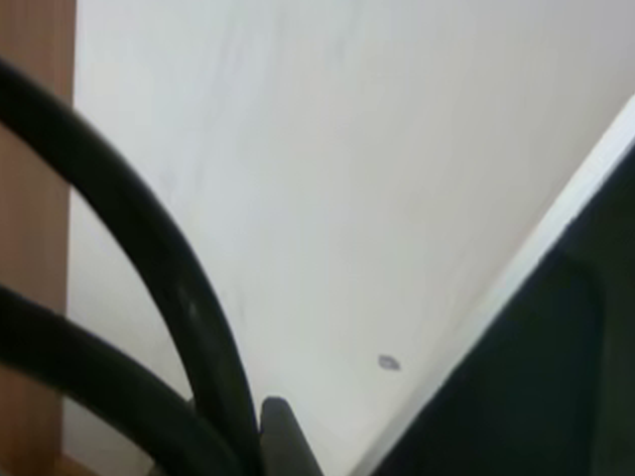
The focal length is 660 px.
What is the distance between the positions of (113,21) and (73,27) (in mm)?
39

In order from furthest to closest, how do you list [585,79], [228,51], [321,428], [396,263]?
[321,428], [396,263], [228,51], [585,79]

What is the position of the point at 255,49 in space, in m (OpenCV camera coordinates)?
(-0.043, -0.128, 0.438)

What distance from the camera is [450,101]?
1.361 feet

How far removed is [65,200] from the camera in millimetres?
604

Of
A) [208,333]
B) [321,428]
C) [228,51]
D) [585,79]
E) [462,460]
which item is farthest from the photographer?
[462,460]

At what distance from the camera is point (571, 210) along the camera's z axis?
442mm

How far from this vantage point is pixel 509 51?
1.257 feet

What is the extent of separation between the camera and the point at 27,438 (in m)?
0.81

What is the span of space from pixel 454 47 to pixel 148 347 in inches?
19.28

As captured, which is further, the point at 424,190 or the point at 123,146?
the point at 123,146

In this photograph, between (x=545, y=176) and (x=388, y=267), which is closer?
(x=545, y=176)

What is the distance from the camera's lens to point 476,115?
16.36 inches

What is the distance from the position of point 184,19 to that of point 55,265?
0.33 m

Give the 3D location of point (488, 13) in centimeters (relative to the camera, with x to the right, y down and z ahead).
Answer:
(9.6, -12.7, 37.3)

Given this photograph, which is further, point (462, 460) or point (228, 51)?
point (462, 460)

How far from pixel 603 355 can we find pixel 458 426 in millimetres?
515

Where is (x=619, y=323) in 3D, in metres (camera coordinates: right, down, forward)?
(0.958, 0.270, 2.215)

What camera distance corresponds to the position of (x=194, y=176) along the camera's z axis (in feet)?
1.75

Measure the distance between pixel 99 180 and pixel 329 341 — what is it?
1.763ft

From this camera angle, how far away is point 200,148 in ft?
1.67

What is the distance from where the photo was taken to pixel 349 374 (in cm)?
62.0

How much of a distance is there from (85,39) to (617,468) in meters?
2.11
